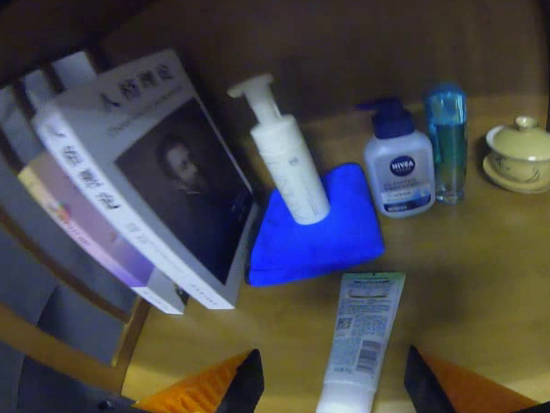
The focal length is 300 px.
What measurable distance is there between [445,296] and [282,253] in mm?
154

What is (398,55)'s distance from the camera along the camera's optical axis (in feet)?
0.840

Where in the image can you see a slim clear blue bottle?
(446, 145)

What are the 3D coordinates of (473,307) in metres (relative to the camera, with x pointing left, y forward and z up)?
(-0.148, 0.177, -0.086)

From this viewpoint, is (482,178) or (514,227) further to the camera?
(482,178)

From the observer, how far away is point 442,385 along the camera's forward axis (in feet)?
0.274

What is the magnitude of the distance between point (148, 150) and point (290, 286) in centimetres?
18.9

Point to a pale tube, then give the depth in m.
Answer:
(360, 343), 0.177 m

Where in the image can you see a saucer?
(523,186)

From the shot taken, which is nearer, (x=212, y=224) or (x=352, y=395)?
(x=352, y=395)

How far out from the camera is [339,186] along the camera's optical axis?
13.36 inches

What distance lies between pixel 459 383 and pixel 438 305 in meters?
0.125

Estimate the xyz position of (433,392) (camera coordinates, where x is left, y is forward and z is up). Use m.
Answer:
(-0.057, 0.080, -0.082)

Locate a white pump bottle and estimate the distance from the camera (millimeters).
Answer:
(284, 152), 261 millimeters

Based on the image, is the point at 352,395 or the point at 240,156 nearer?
the point at 352,395

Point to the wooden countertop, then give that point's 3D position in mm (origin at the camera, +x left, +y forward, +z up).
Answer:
(521, 299), at (-186, 159, -78)

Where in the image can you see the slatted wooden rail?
(2, 208)

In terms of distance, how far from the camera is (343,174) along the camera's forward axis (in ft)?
1.176

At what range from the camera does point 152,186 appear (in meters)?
0.218

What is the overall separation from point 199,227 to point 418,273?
0.649 feet

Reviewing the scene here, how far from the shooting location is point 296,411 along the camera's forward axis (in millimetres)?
172

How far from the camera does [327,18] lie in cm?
24.6

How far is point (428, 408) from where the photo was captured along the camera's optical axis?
0.079m
